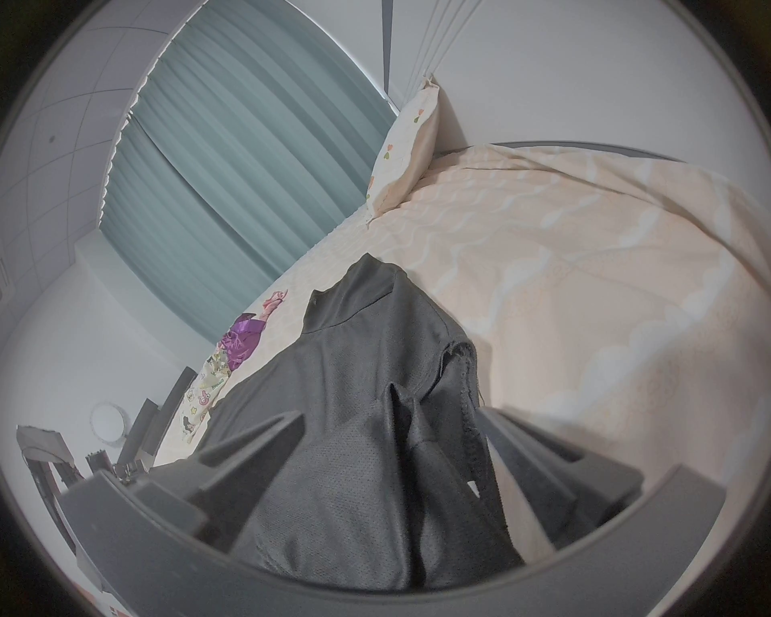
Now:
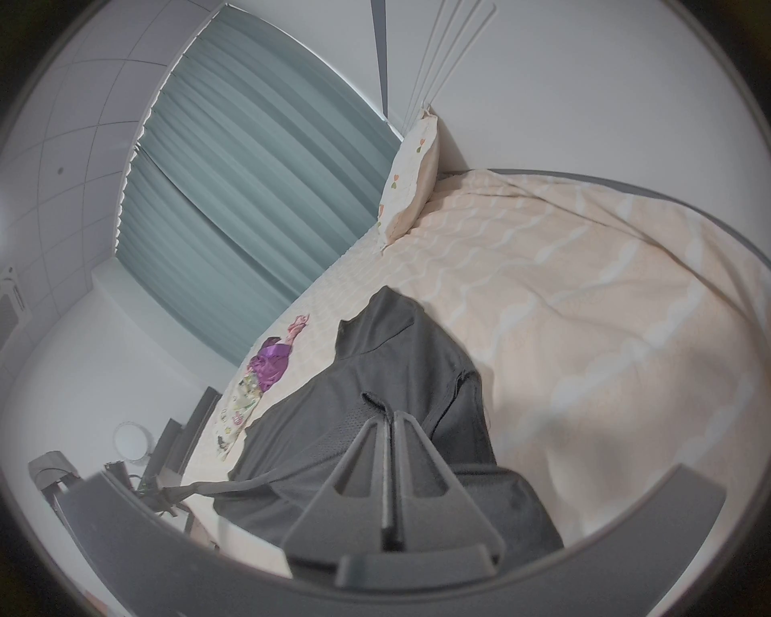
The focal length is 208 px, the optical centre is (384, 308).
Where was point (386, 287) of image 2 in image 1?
[366, 254]
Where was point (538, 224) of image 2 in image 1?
[543, 191]
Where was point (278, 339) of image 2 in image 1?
[253, 315]
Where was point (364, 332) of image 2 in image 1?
[337, 302]
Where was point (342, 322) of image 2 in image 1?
[315, 292]
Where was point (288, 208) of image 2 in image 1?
[277, 183]
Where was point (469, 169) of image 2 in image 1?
[468, 145]
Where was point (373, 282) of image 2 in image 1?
[355, 254]
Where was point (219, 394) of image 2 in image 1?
[196, 374]
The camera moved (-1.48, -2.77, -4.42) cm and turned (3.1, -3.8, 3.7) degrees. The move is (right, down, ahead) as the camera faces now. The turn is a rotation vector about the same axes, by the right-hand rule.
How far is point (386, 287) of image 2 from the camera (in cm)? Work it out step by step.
In image 1: (366, 254)
Lens distortion: small
With the camera's turn undone = (366, 254) rotated by (-3.1, 3.8, -3.7) degrees = (377, 267)
Shift in y = 267 - 287 = -20 px
Pixels from centre = 267 - 308 = -41 px
Depth = (focal length * move down - pixels from centre * move ahead) / shift = (208 * (-2.77) - (-41) * (-4.42)) / (-20) = (-576.16 - 181.22) / (-20) = -757.38 / (-20) = 37.9 cm
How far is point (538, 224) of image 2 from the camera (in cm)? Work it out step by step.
In image 1: (543, 191)
Lens distortion: too large to triangulate
Estimated depth: about 22.6 cm
